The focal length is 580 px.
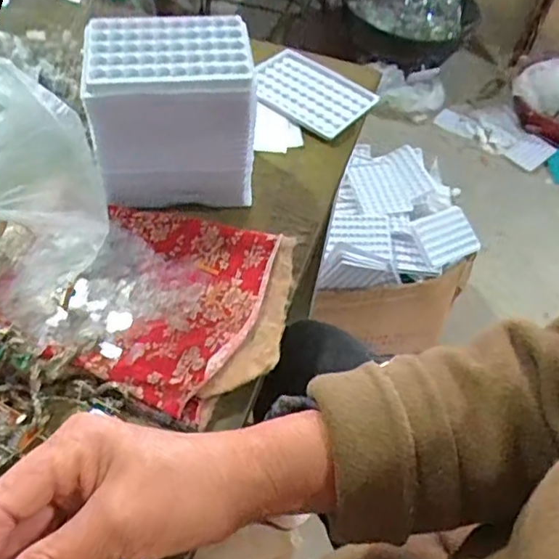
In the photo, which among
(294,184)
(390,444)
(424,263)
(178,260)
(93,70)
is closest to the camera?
(390,444)

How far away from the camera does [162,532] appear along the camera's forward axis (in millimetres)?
239

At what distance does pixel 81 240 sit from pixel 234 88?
6.41 inches

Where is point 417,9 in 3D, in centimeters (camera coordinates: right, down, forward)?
(43.6, -85.8, 187.5)

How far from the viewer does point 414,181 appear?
1.090 meters

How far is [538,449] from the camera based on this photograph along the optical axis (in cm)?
28.7

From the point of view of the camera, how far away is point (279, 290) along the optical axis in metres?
0.467

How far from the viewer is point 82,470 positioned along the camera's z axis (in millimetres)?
244

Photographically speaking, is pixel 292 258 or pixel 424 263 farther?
pixel 424 263

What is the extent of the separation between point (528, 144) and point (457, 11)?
0.466 meters

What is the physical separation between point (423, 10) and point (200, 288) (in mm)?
1706

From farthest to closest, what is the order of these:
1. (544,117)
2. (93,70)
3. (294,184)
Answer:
(544,117) > (294,184) > (93,70)

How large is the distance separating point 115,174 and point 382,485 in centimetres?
33.8

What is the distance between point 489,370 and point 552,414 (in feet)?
0.121

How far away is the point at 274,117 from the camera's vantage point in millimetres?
606

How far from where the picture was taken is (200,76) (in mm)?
425

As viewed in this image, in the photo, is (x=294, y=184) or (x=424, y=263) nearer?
(x=294, y=184)

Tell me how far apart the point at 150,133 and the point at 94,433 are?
0.927 ft

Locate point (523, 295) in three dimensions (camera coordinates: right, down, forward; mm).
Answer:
(630, 41, 1509)

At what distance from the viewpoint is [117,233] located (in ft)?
1.566

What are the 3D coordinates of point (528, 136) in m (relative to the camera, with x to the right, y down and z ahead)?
(0.753, -0.432, 1.779)

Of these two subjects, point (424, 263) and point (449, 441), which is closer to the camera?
point (449, 441)

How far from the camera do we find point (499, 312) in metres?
1.513
